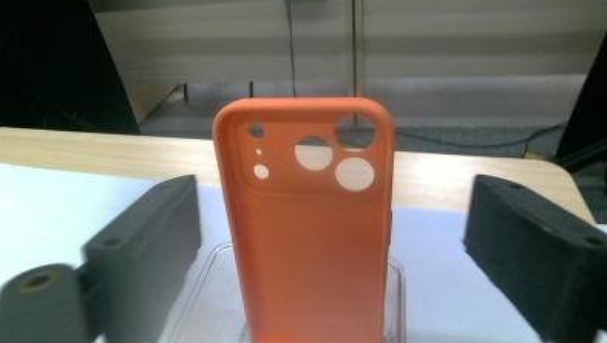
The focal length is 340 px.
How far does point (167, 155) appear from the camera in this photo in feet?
1.369

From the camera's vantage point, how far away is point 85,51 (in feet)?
3.726

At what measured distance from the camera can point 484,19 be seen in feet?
3.771

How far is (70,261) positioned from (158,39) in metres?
1.356

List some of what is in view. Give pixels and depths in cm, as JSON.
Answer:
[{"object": "case", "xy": [312, 235], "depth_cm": 16.3}]

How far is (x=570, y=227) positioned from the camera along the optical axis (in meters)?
0.068

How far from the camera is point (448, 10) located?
1.153m

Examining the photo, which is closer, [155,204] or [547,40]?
[155,204]

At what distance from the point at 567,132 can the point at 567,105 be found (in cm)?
60.8

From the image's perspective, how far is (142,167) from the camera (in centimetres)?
40.2

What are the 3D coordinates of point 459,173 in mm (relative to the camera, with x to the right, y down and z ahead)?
(157, 2, 336)

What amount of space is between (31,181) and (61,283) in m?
0.403

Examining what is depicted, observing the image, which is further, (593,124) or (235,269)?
(593,124)

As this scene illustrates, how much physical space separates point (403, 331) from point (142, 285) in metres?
0.181

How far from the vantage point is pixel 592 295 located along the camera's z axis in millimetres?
63

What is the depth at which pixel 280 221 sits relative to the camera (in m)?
0.163

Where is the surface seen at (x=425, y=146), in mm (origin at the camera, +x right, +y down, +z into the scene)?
(539, -112, 1480)

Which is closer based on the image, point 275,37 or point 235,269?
point 235,269
